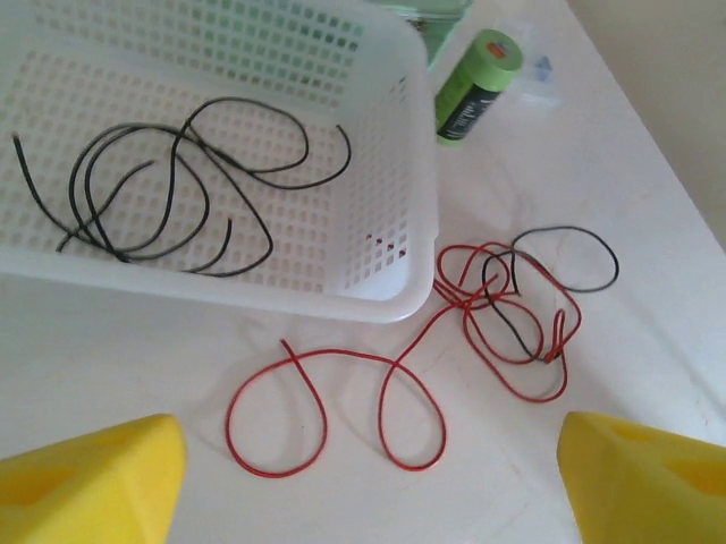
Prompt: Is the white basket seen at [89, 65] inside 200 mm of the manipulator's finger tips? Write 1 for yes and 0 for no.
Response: 0

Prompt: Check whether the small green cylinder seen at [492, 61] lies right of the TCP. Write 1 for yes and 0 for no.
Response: 1

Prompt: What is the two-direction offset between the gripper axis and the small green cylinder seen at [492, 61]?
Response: 10.7 cm to the right, then 7.0 cm up.

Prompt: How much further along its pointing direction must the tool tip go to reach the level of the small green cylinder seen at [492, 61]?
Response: Around 35.4 cm.

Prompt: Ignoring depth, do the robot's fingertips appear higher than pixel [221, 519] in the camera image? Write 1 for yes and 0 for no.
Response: 1.

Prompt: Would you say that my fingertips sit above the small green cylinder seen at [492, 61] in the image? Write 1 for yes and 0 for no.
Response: 0.

